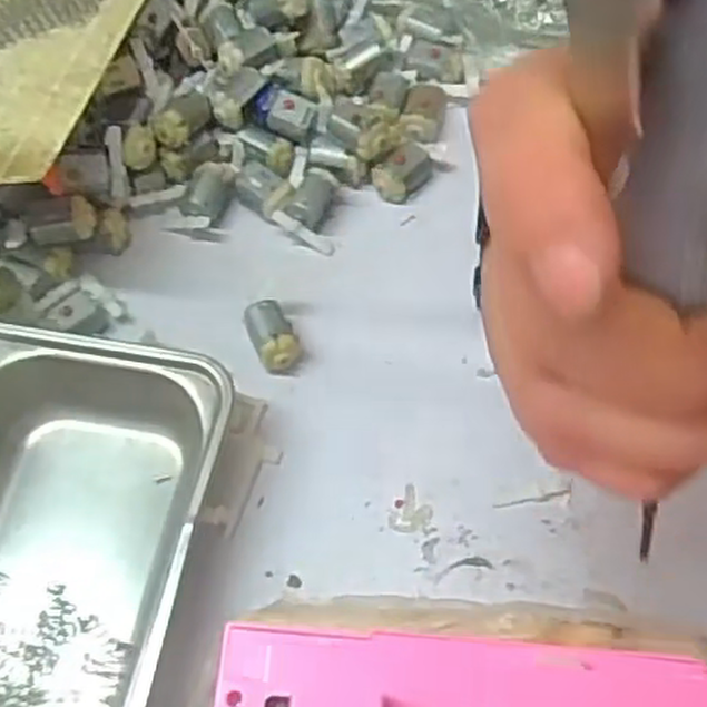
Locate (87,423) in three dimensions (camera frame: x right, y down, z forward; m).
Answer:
(-0.111, 0.029, 0.362)

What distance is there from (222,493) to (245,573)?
3.3cm

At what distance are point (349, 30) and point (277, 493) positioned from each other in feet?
0.802

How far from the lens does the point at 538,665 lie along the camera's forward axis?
0.253 m

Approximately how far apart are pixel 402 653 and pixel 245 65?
0.284 metres

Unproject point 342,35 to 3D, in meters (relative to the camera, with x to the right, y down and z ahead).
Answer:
(-0.006, -0.163, 0.449)

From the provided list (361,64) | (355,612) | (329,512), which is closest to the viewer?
(355,612)

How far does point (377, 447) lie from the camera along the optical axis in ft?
1.175

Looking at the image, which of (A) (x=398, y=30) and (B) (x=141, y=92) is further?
(A) (x=398, y=30)

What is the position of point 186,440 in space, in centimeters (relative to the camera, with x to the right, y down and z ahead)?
(-6.8, 3.6, 35.6)

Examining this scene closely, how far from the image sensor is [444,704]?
243 millimetres

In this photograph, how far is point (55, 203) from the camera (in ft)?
1.246

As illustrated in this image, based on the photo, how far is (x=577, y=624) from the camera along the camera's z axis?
28.0cm

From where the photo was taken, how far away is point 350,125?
0.398 meters

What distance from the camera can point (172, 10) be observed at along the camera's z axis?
1.464 ft

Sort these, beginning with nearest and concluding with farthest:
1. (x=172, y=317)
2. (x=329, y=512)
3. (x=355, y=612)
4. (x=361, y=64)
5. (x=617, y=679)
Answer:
(x=617, y=679), (x=355, y=612), (x=329, y=512), (x=172, y=317), (x=361, y=64)

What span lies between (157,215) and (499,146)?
29.8cm

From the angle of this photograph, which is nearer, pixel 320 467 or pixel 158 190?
pixel 320 467

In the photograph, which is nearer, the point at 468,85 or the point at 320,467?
the point at 320,467

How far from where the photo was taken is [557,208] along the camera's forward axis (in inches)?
5.30

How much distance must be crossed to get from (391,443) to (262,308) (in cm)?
7.9

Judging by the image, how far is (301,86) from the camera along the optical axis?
420mm

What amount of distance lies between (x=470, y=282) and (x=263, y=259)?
0.314 ft
